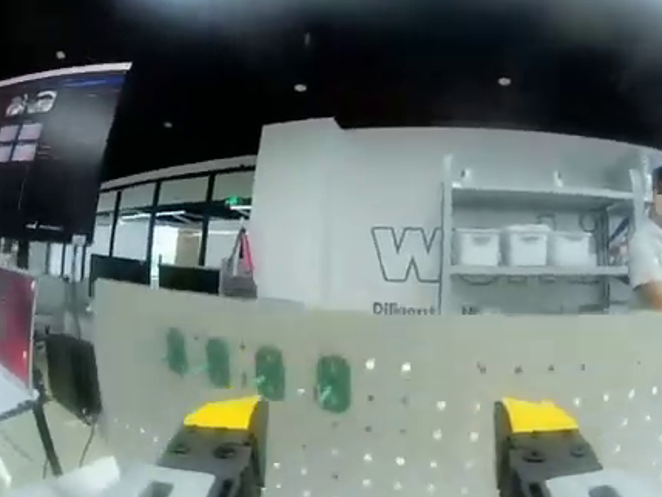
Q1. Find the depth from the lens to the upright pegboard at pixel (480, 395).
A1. Estimated at 18.8 cm.

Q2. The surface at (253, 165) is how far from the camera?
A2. I'd estimate 379.5 cm.

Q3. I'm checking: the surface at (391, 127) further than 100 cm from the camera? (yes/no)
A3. Yes.

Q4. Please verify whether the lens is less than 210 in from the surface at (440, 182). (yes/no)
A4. Yes.

